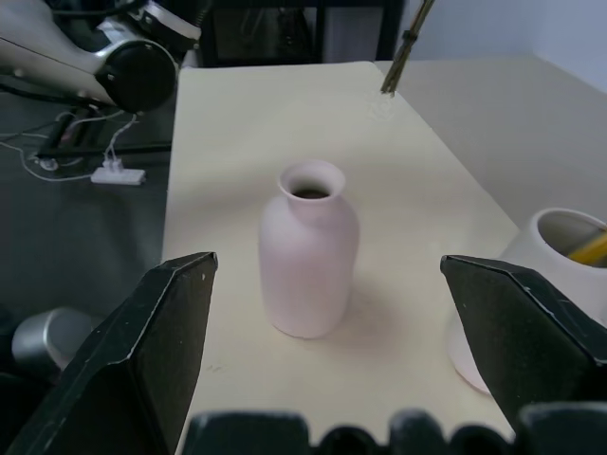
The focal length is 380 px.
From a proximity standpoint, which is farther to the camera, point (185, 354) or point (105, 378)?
point (185, 354)

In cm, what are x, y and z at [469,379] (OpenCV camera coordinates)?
(12.6, 11.5, 27.6)

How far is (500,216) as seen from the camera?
43.3 centimetres

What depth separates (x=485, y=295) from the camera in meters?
0.083

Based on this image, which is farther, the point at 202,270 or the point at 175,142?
the point at 175,142

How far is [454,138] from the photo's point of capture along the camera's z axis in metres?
0.562

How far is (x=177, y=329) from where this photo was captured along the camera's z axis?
72 mm

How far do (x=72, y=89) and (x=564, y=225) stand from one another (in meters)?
0.377

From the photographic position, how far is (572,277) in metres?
0.198

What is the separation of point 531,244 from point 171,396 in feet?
0.708

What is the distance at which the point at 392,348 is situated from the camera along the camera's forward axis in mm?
304

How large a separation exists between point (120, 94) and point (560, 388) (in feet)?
1.162

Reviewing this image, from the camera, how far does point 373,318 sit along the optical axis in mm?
324

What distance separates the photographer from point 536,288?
0.071 m

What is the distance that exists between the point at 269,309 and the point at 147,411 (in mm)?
251

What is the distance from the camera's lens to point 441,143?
0.552 metres

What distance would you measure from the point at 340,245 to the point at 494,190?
0.319 metres

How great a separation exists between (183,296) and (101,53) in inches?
11.99

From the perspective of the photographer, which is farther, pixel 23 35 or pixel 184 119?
pixel 184 119

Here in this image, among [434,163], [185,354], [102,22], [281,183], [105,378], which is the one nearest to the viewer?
[105,378]

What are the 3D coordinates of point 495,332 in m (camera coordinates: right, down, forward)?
(0.042, 0.023, 0.079)

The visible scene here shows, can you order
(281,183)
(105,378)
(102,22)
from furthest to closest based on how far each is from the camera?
(102,22) > (281,183) > (105,378)

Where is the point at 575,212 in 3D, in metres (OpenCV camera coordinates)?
(0.165, -0.007, 0.223)
